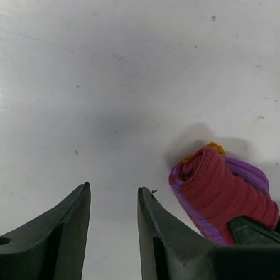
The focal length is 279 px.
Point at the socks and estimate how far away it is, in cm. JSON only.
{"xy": [218, 193], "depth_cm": 20.7}
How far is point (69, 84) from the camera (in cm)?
19.5
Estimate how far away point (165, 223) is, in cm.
9.3
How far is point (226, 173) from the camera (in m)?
0.209
